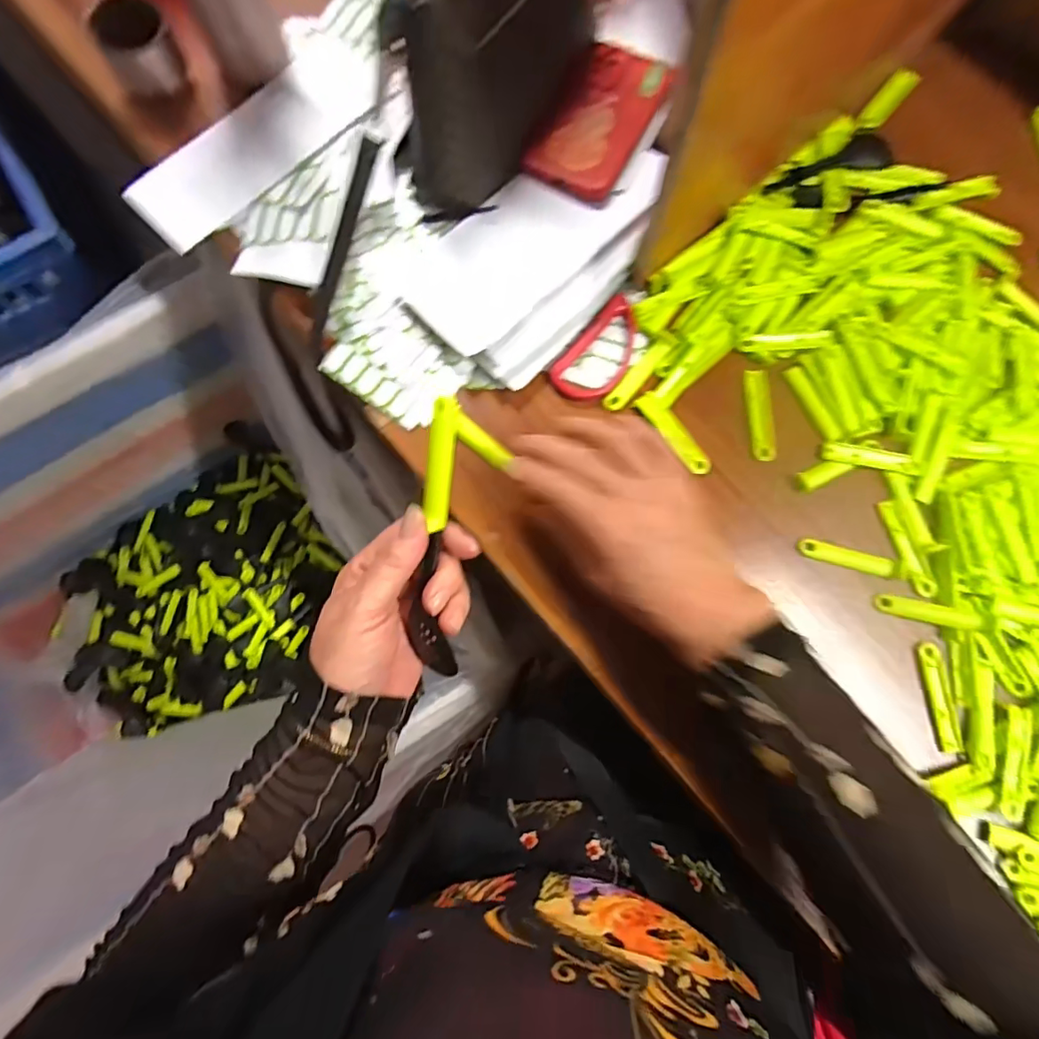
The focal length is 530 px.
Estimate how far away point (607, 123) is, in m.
0.44
